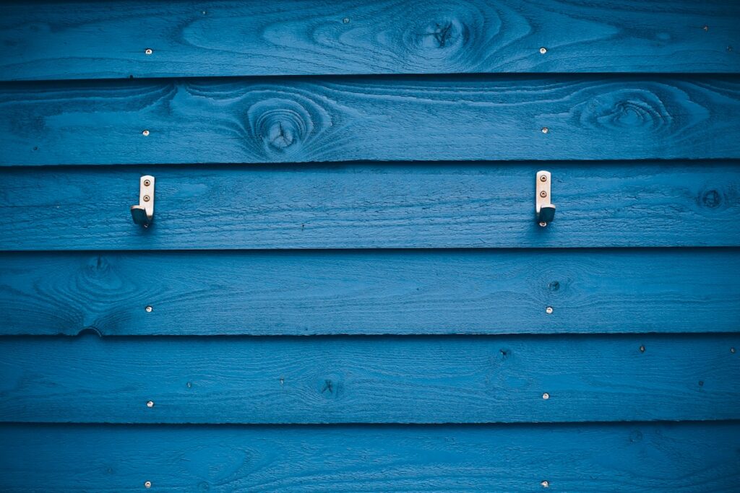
(1) how far away is the point at (472, 77) from the camera in this shot
Solution: 98.6 cm
(2) How far into the scene is the hook mounting plate seen at (544, 198), counting from the camera?
Solution: 95.9 cm
(3) What's the camera depth reading for the point at (327, 177)?
Solution: 98.3 cm
